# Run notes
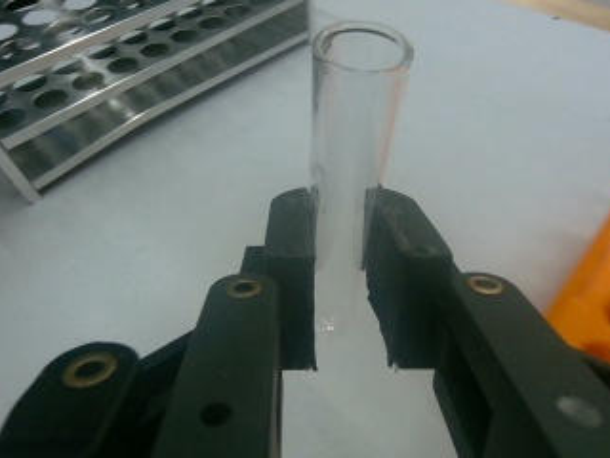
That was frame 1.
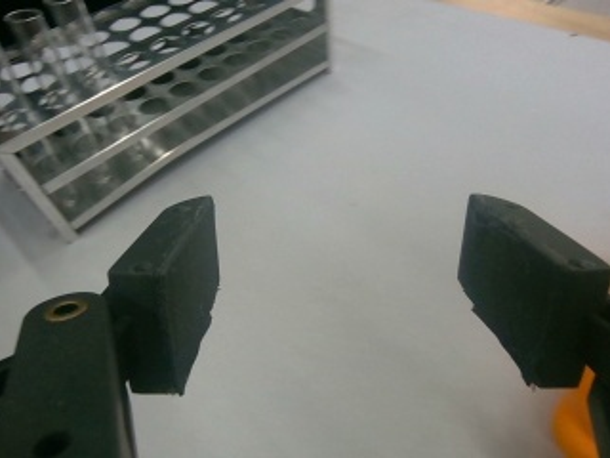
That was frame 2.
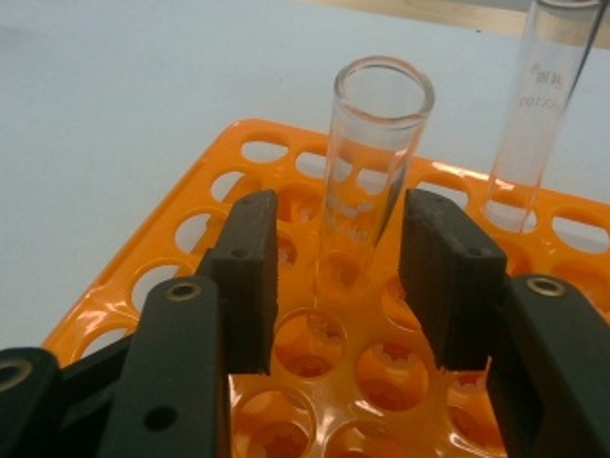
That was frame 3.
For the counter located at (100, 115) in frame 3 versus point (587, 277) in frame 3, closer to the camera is point (587, 277) in frame 3.
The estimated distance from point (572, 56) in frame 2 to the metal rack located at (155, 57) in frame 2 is 12.9 inches.
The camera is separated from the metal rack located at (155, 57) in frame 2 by 9.4 inches.
